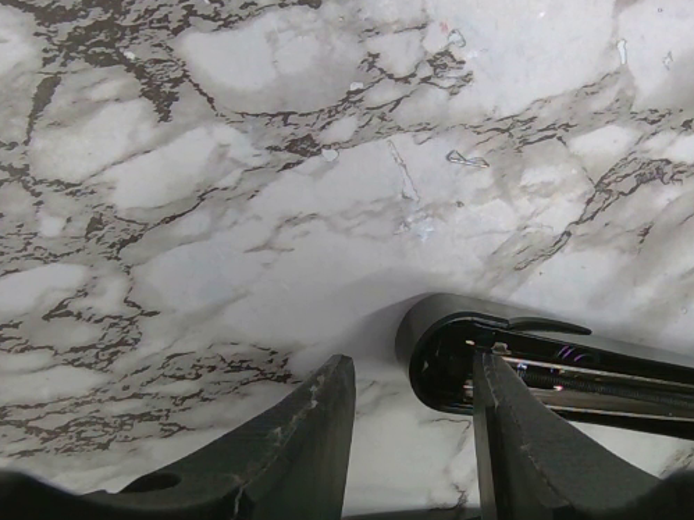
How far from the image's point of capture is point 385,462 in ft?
0.594

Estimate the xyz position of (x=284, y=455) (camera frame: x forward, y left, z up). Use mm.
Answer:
(85, 8, -27)

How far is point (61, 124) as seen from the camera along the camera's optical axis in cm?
13.9

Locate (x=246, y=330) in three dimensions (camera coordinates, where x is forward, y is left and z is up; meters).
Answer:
(0.160, 0.025, -0.018)

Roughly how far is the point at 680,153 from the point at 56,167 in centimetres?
17.2

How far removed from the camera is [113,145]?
14.2 cm

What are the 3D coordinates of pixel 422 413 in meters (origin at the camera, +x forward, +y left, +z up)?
(0.180, -0.023, -0.047)

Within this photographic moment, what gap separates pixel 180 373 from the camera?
0.159 m

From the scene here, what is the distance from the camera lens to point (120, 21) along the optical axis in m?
0.136

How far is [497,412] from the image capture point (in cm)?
10.0

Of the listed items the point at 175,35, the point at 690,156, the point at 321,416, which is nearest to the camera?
the point at 321,416

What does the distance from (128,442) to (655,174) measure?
0.557 feet

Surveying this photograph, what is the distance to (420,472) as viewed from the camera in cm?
18.5

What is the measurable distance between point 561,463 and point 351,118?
0.103 m

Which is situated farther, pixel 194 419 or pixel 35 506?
pixel 194 419

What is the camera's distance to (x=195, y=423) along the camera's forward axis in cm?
16.3

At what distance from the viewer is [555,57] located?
161 millimetres

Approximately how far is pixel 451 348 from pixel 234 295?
0.186 feet

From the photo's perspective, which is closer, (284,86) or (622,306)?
(284,86)

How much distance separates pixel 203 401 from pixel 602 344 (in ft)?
0.371

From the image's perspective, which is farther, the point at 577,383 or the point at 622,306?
the point at 622,306

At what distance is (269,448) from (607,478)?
0.047m

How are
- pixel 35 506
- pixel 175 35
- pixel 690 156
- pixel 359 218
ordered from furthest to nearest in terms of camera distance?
pixel 690 156
pixel 359 218
pixel 175 35
pixel 35 506
